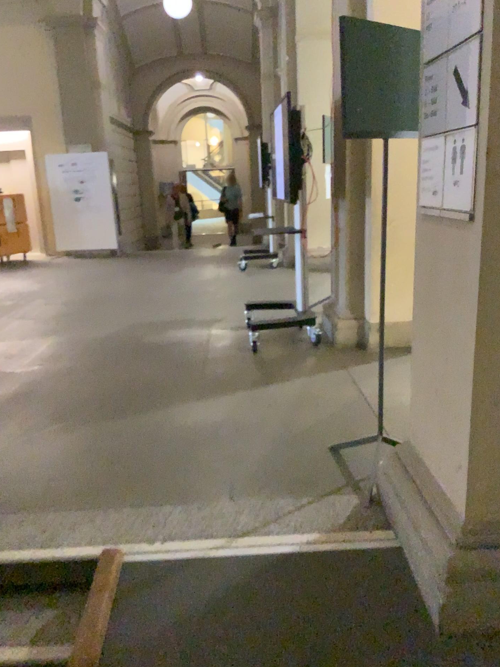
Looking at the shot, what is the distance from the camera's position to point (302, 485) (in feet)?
8.06

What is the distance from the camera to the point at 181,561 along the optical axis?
1.99 metres

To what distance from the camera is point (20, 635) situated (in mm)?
1869

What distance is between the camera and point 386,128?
2.11 metres

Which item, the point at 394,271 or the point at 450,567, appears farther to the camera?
the point at 394,271

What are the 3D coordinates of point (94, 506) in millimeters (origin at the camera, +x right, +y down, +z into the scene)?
(-647, 715, 2364)

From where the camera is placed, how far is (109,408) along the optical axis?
341 cm

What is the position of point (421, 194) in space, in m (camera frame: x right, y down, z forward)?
(0.57, -0.46, 1.90)

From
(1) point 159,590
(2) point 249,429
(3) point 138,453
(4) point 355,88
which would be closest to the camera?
(1) point 159,590

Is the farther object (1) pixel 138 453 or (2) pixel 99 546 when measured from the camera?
(1) pixel 138 453

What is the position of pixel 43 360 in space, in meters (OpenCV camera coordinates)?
(-1.58, 0.21, 4.34)

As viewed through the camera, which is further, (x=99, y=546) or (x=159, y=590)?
(x=99, y=546)

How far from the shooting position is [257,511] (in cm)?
228

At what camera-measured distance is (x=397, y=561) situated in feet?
6.42

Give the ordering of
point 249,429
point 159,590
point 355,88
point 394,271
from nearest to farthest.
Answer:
point 159,590, point 355,88, point 249,429, point 394,271

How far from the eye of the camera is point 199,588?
1870 millimetres

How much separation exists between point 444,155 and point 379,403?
124cm

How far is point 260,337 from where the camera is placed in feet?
15.2

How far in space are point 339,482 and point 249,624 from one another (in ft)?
2.84

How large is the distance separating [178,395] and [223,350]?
35.1 inches

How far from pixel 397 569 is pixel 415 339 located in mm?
796

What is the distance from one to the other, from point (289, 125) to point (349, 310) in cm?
152

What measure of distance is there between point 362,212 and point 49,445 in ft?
8.72
